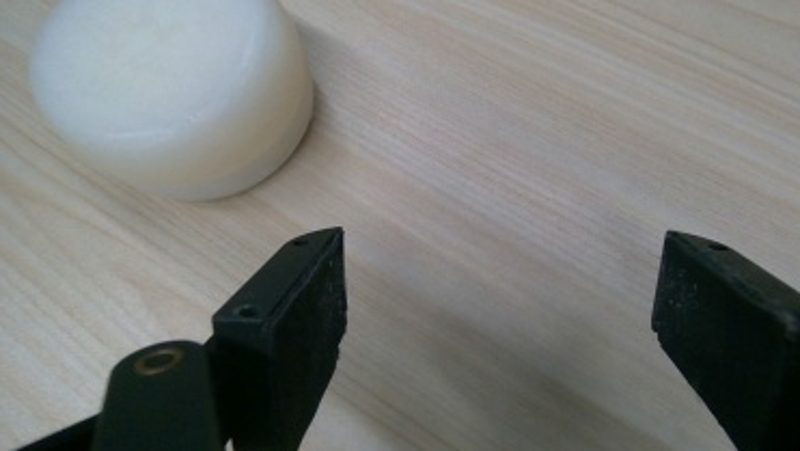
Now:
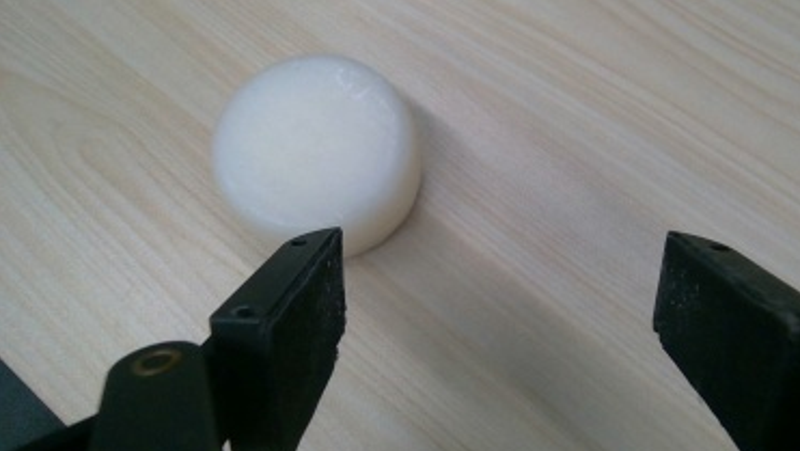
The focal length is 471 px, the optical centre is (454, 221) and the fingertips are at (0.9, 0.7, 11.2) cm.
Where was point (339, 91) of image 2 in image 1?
out of view
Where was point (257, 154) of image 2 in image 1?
[86, 61]
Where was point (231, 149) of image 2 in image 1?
[55, 65]
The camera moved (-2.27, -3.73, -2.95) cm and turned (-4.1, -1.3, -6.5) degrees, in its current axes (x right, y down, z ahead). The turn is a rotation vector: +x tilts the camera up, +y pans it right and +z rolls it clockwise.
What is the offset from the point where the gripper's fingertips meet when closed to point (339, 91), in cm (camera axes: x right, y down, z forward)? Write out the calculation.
Match in image 1: out of view, so can't triangulate
Depth by eye ≈ 14.7 cm
Right of the camera = (x − centre x) × depth / focal length = (339 − 454) × 14.7 / 471 = -3.6 cm
Down from the camera = (y − centre y) × depth / focal length = (91 − 221) × 14.7 / 471 = -4.1 cm
From the fingertips = (right, down, depth) − fingertips = (-3.6, -4.1, 14.7) − (0.9, 0.7, 11.2) = (-4.5, -4.8, 3.5) cm
Between the fingers? no
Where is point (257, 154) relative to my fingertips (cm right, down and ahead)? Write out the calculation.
Match in image 1: (86, 61)
Lens distortion: small
With the camera's turn undone = (86, 61) rotated by (4.1, 1.3, 6.5) degrees = (115, -16)
Disparity in y = -16 − 154 = -170 px
Pixels from centre = -16 − 221 = -237 px
Depth = (focal length × move down − pixels from centre × move ahead) / disparity = (471 × (-3.73) − (-237) × (-2.95)) / (-170) = (-1756.83 − 699.15) / (-170) = -2455.98 / (-170) = 14.4 cm
Right of the camera = (x − centre x) × depth / focal length = (257 − 454) × 14.4 / 471 = -6.0 cm
Down from the camera = (y − centre y) × depth / focal length = (154 − 221) × 14.4 / 471 = -2.0 cm
From the fingertips = (right, down, depth) − fingertips = (-6.0, -2.0, 14.4) − (0.9, 0.7, 11.2) = (-6.9, -2.7, 3.2) cm
Between the fingers? no
